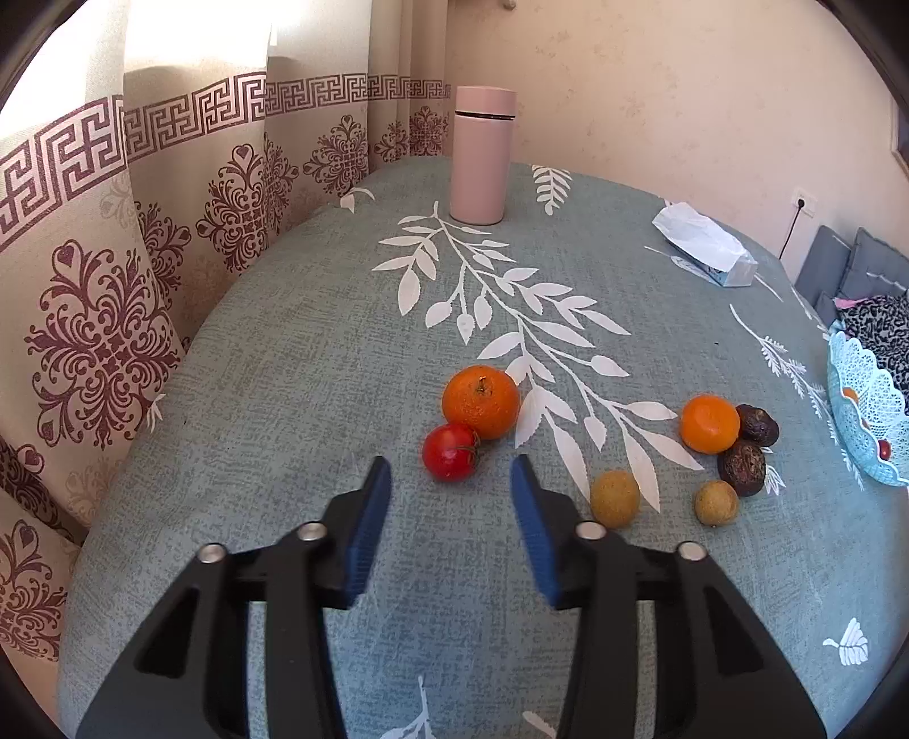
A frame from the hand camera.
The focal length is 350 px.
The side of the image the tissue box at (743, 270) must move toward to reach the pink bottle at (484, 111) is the left.
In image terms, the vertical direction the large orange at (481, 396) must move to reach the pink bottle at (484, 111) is up.
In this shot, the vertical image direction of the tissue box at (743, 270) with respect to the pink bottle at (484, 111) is down.
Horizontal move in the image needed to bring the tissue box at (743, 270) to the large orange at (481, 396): left.
